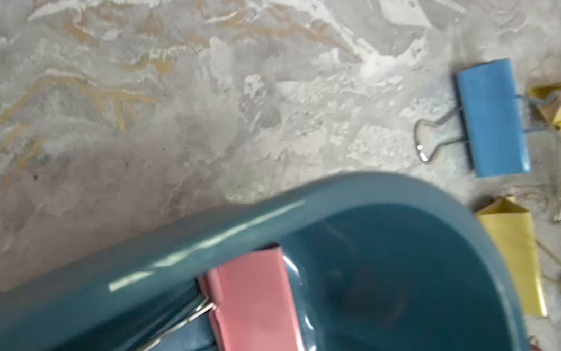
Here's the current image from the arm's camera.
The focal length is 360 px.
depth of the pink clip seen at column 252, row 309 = 11.4 centimetres
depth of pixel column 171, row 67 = 11.0 centimetres
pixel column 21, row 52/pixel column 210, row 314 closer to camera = pixel column 21, row 52
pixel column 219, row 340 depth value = 11.6 centimetres
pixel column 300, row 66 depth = 14.0 centimetres
